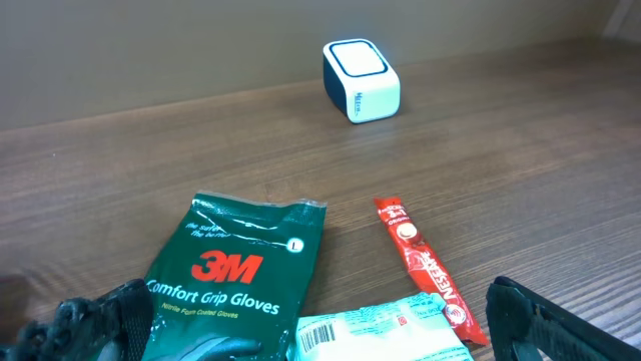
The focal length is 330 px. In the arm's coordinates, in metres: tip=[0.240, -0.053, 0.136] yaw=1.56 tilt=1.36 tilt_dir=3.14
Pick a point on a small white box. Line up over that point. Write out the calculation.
Small white box: at (359, 74)
Spot straight below the gripper: below the picture
Offset right in the picture ≈ 0.050 m
Offset up in the picture ≈ 0.408 m
Picture right, in the arm's axes = (cos(yaw), sin(yaw)) = (cos(1.56), sin(1.56)) = (0.011, 1.000)
Picture up, in the arm's axes = (-sin(yaw), cos(yaw)) = (-1.000, 0.011)
Move = offset right * picture right + offset up * picture up = 0.050 * (0.011, 1.000) + 0.408 * (-1.000, 0.011) = (-0.407, 0.054) m
Target = tip + move = (0.240, -0.053) + (-0.407, 0.054) = (-0.167, 0.001) m
Length of the move = sqrt((-0.407)^2 + 0.054^2) = 0.411 m
Lined up before moving (within 0.02 m)? 0.411 >= 0.02, so no
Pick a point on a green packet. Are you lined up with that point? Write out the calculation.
Green packet: at (227, 279)
Spot straight below the gripper: below the picture
Offset right in the picture ≈ -0.076 m
Offset up in the picture ≈ 0.097 m
Picture right, in the arm's axes = (cos(yaw), sin(yaw)) = (cos(1.56), sin(1.56)) = (0.011, 1.000)
Picture up, in the arm's axes = (-sin(yaw), cos(yaw)) = (-1.000, 0.011)
Move = offset right * picture right + offset up * picture up = -0.076 * (0.011, 1.000) + 0.097 * (-1.000, 0.011) = (-0.098, -0.075) m
Target = tip + move = (0.240, -0.053) + (-0.098, -0.075) = (0.142, -0.128) m
Length of the move = sqrt((-0.098)^2 + (-0.075)^2) = 0.123 m
Lined up (within 0.02 m)? 0.123 >= 0.02, so no
